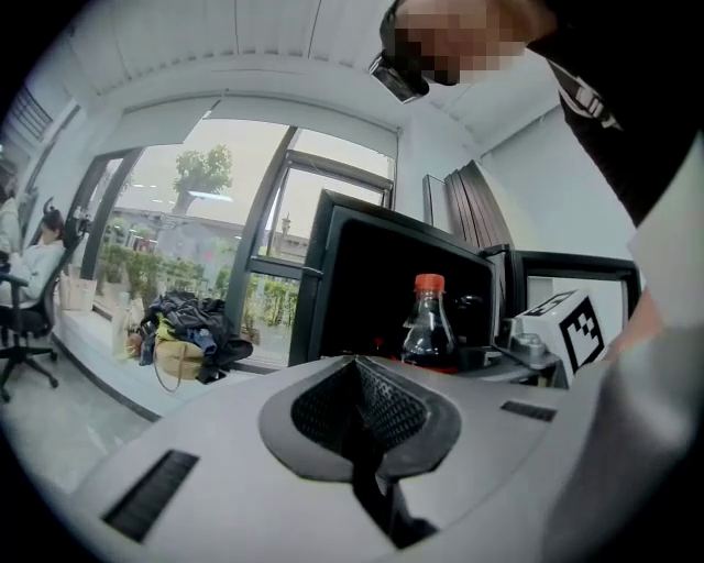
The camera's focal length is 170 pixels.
Point (235, 198) lies at roughly 92.6 centimeters from the camera.
Relative to the camera, point (358, 150) sits at a depth of 117.0 centimeters.
The distance from the camera to point (199, 241) comes out to 84.8 centimeters.
From the viewpoint of this photo, point (356, 164) is 117.8 centimeters away.
The camera is separated from point (263, 300) by 96.2 centimeters.
Between point (252, 205) and point (363, 168), the one that lies farther from the camera is point (363, 168).
